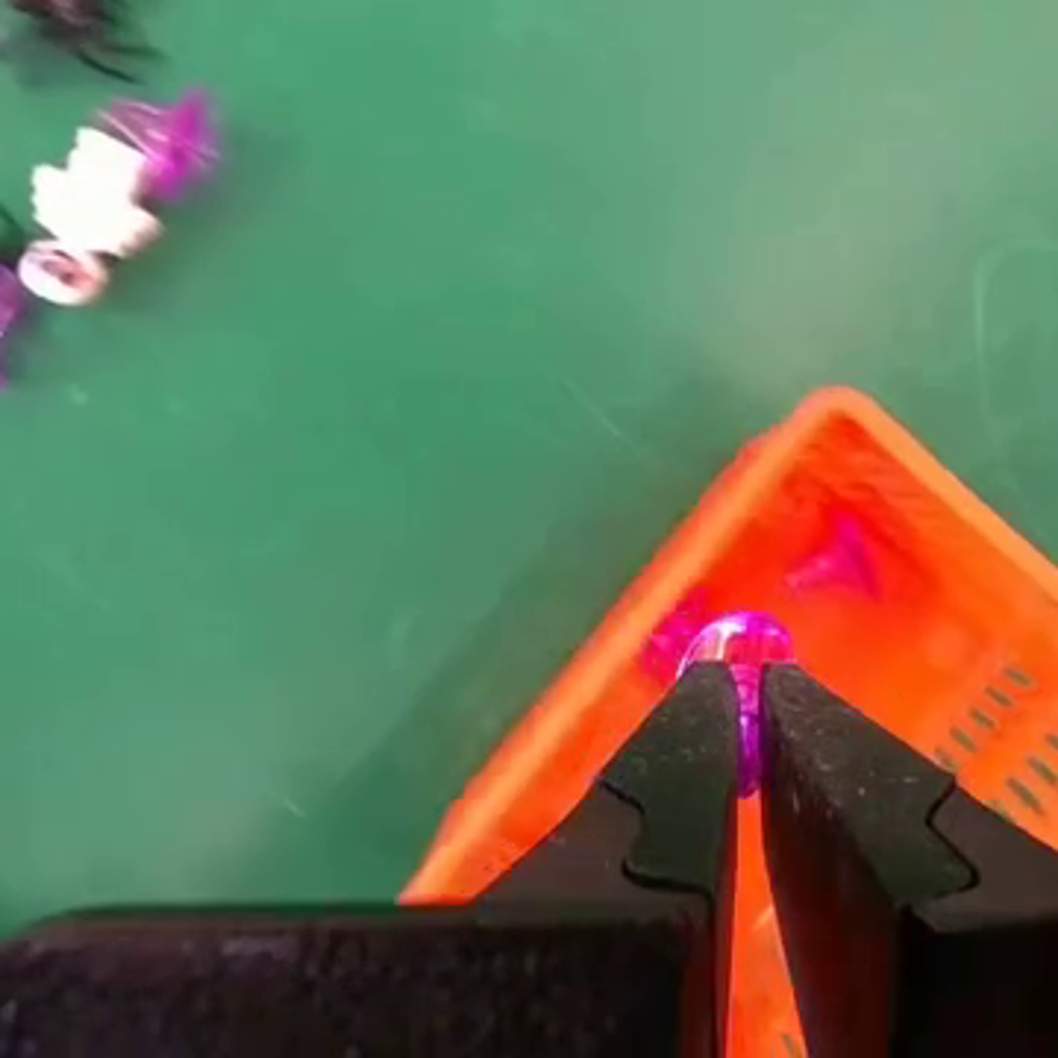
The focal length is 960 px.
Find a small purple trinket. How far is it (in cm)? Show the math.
Pixel: (166, 130)
Edges: (152, 104), (167, 197)
Apparent size = √((167 - 152)² + (197 - 104)²) = 94 px
Real size ≈ 1.9 cm
Distance = focal length × real size / apparent size = 960 × 1.9 / 94 = 19.4 cm
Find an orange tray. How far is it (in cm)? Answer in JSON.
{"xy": [839, 539], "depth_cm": 23.7}
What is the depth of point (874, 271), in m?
0.23
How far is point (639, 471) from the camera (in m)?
0.23
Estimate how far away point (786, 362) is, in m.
0.23
